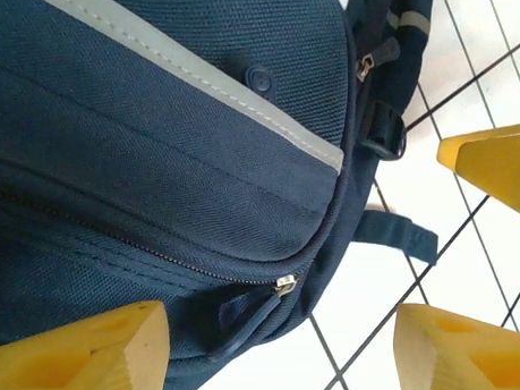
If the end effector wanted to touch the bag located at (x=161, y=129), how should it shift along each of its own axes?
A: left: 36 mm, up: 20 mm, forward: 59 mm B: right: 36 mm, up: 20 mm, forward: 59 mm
A
